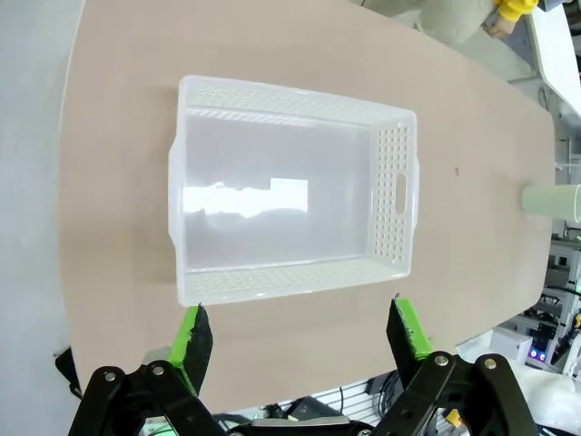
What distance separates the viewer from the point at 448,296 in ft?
1.853

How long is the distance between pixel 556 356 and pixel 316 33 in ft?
12.146

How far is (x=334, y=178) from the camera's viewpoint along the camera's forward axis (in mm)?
427

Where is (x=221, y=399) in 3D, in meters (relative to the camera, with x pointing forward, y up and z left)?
(0.396, -0.239, 0.093)

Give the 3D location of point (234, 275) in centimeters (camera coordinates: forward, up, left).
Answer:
(36.6, -6.0, 6.3)

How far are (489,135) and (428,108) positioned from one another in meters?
0.202

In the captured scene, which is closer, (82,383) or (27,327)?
(82,383)

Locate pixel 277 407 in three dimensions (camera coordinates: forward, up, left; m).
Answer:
(0.584, -0.367, 0.026)

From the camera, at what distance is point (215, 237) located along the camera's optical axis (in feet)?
1.215

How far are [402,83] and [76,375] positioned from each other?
1456mm

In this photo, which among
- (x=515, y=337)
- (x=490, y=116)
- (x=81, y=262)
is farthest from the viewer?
(x=515, y=337)

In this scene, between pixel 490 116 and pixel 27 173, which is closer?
pixel 490 116

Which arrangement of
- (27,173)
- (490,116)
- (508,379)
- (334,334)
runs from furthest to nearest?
(27,173) > (490,116) > (334,334) > (508,379)

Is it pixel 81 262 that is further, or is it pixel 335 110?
pixel 335 110

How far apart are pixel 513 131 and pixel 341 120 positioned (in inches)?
19.68

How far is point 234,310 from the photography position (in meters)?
0.390

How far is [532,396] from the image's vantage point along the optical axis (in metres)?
0.596

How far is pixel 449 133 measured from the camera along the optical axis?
0.517 meters

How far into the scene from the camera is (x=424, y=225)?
1.675ft

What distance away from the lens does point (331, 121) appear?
1.357 feet

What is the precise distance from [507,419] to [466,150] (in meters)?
0.572

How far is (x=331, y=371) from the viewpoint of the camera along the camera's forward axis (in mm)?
466

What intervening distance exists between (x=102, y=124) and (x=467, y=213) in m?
0.603
